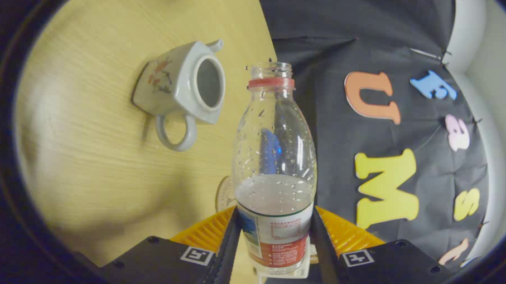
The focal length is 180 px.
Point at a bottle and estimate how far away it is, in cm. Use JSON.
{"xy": [274, 174], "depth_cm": 10.3}
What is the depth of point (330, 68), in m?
0.880
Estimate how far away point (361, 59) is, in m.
0.924
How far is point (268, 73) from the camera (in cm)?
10.9
